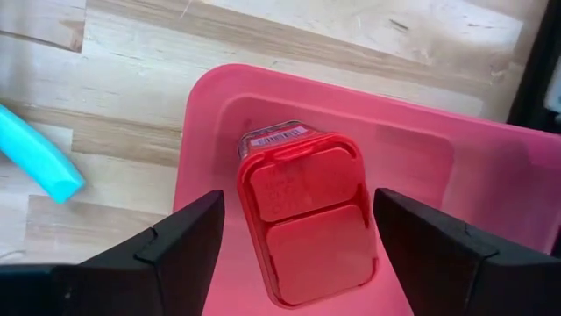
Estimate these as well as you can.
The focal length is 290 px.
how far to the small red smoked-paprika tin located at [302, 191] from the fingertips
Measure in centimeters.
0.8 centimeters
